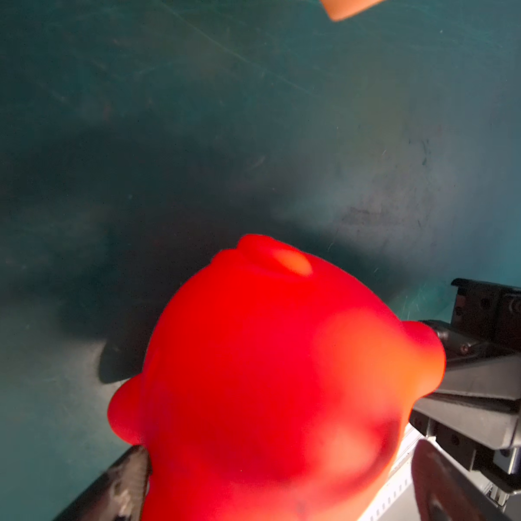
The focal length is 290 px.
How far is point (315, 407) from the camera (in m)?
0.09
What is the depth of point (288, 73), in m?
0.14
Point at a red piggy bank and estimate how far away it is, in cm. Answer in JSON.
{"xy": [265, 406], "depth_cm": 8.5}
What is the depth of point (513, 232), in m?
0.32
